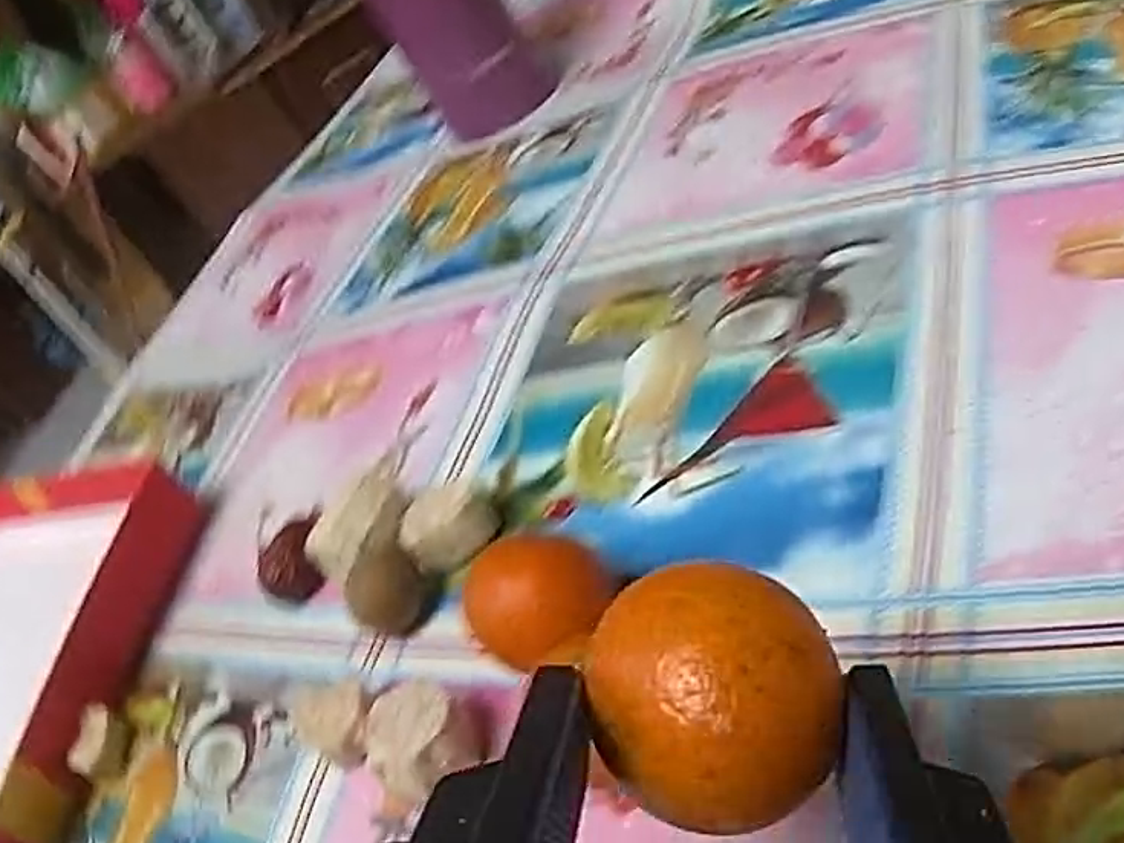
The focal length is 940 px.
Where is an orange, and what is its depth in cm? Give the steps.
Pixel: (711, 677)
Edges: (688, 564), (746, 830)
Span in the image = √((746 − 688)² + (830 − 564)²) = 272 px
Actual span ≈ 3.4 cm
Depth = focal length × actual span ÷ span in the image = 940 × 3.4 ÷ 272 = 11.8 cm
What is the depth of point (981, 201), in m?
0.258
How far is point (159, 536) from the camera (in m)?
0.306
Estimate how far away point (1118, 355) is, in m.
0.202
